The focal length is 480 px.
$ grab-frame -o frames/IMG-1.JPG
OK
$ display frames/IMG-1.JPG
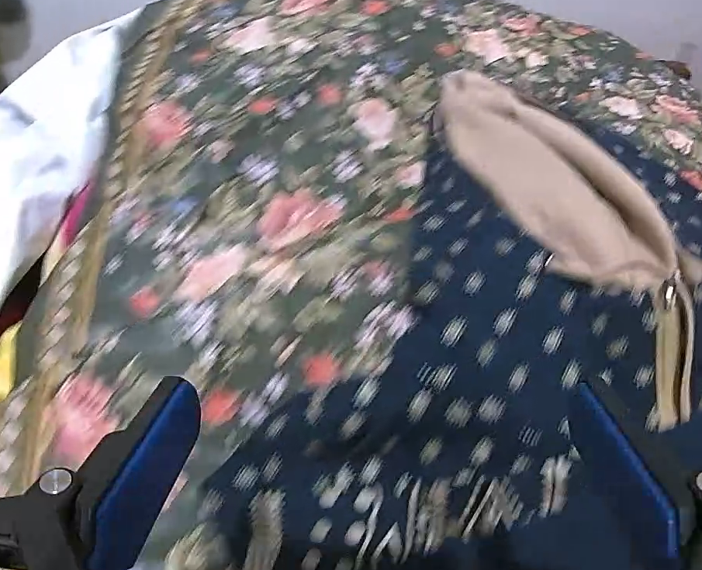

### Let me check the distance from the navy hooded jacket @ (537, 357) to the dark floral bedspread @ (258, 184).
The distance from the navy hooded jacket @ (537, 357) to the dark floral bedspread @ (258, 184) is 0.249 m.

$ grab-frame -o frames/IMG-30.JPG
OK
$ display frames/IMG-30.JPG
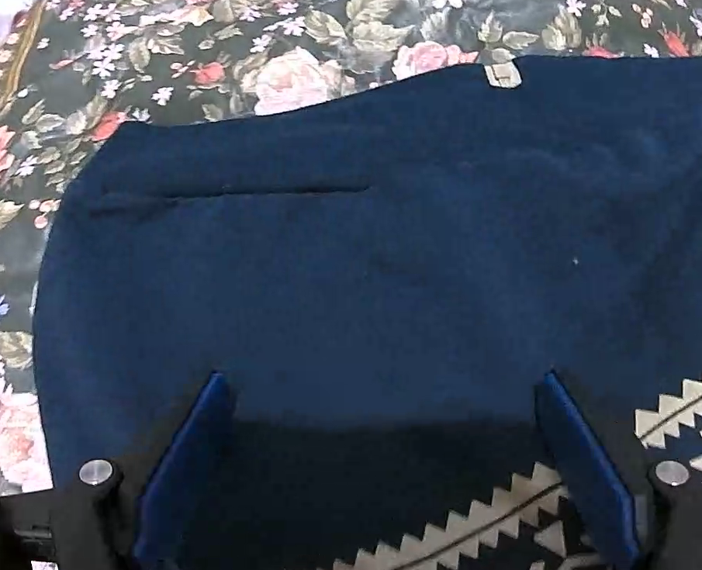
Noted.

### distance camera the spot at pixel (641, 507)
The spot at pixel (641, 507) is at a depth of 0.062 m.

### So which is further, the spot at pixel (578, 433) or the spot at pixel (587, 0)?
Of the spot at pixel (578, 433) and the spot at pixel (587, 0), the more remote from the camera is the spot at pixel (587, 0).

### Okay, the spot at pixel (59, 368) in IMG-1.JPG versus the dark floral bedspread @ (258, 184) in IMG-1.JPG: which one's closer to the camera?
Between the spot at pixel (59, 368) in IMG-1.JPG and the dark floral bedspread @ (258, 184) in IMG-1.JPG, the one more in the foreground is the spot at pixel (59, 368) in IMG-1.JPG.

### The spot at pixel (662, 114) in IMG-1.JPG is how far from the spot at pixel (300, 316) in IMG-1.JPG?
The segment joining the spot at pixel (300, 316) in IMG-1.JPG and the spot at pixel (662, 114) in IMG-1.JPG has a length of 0.413 m.

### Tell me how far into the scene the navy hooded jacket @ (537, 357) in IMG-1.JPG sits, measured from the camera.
Measured from the camera, the navy hooded jacket @ (537, 357) in IMG-1.JPG is 0.234 m away.

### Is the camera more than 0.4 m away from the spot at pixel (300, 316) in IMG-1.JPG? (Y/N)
N

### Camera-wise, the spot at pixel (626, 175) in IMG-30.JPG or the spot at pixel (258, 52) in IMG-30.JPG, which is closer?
Depth-wise, of the spot at pixel (626, 175) in IMG-30.JPG and the spot at pixel (258, 52) in IMG-30.JPG, the nearer is the spot at pixel (626, 175) in IMG-30.JPG.

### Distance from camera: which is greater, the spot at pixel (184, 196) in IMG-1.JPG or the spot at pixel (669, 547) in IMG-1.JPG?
Checking the spot at pixel (184, 196) in IMG-1.JPG against the spot at pixel (669, 547) in IMG-1.JPG, the farther from the camera turns out to be the spot at pixel (184, 196) in IMG-1.JPG.

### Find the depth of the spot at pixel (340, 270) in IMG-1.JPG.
The z-distance from the camera to the spot at pixel (340, 270) in IMG-1.JPG is 0.308 m.

